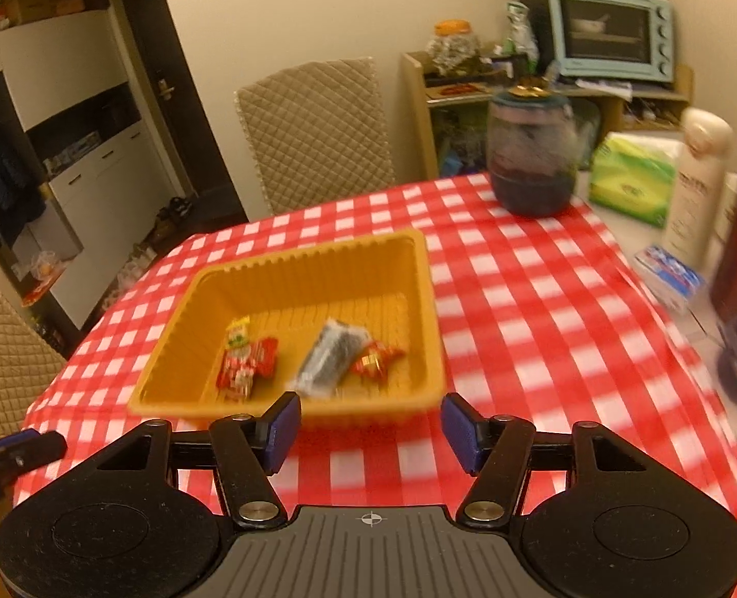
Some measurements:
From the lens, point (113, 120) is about two thousand two hundred forty-five millimetres away.
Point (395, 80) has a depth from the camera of one thousand one hundred sixty-three millimetres.
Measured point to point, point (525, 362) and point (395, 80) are one thousand one hundred sixty-eight millimetres apart.
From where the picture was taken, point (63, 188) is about one thousand six hundred eighty-nine millimetres away.
